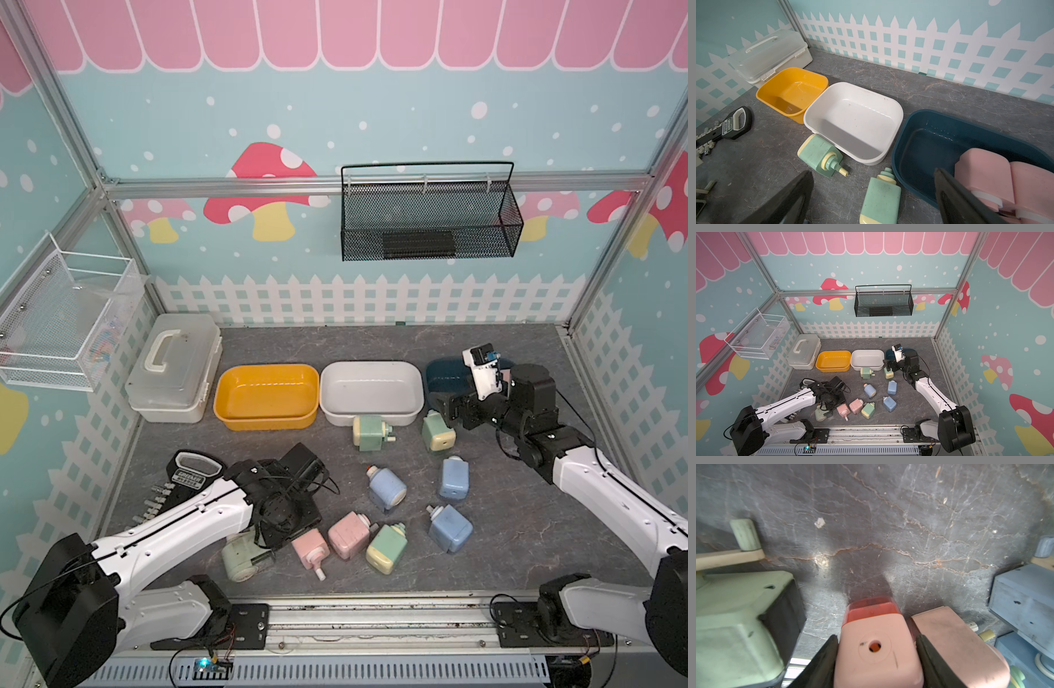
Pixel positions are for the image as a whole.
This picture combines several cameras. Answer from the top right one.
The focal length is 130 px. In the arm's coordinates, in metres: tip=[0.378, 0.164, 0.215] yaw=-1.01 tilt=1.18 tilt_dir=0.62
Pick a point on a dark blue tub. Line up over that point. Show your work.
Dark blue tub: at (915, 140)
Spot straight below the gripper: (883, 202)
Offset right in the picture ~ 0.082 m
Offset up in the picture ~ 0.130 m
Picture right, in the arm's axes = (cos(yaw), sin(yaw)) = (cos(-1.01), sin(-1.01)) = (0.532, -0.847)
Picture up, in the arm's axes = (-sin(yaw), cos(yaw)) = (0.847, 0.532)
Move = offset right * picture right + offset up * picture up = 0.082 * (0.532, -0.847) + 0.130 * (0.847, 0.532) = (0.154, 0.000) m
Goal = tip + move = (0.378, 0.164) + (0.154, 0.000) = (0.532, 0.164) m
Distance to move = sqrt(0.154**2 + 0.000**2) = 0.154 m
Lined up before the move (within 0.02 m)? 0.154 >= 0.02, so no
